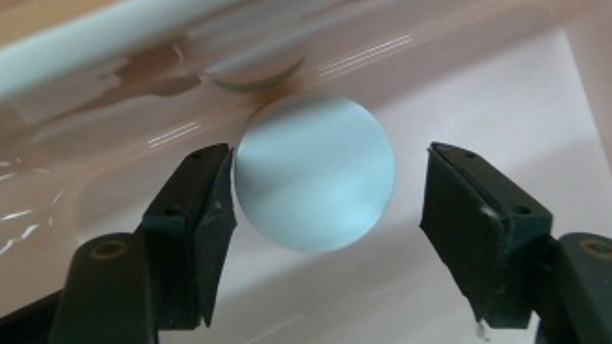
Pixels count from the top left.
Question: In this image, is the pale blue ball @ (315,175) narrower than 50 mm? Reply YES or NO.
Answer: YES

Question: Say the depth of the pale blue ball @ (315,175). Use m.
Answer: 0.091 m

